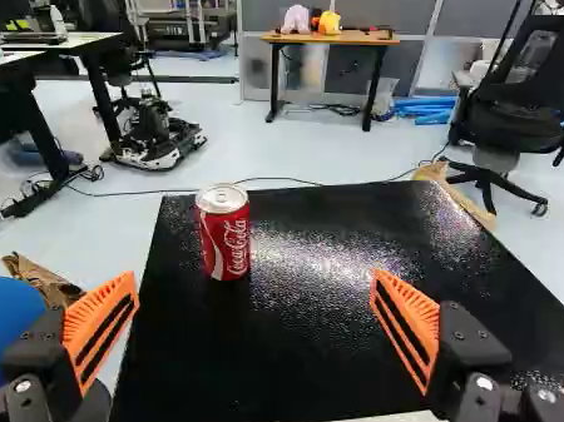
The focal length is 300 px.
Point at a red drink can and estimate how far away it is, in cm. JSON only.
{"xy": [222, 234], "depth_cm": 31.4}
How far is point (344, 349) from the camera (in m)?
0.288
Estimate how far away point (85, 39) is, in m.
1.819
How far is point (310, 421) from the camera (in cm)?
24.2
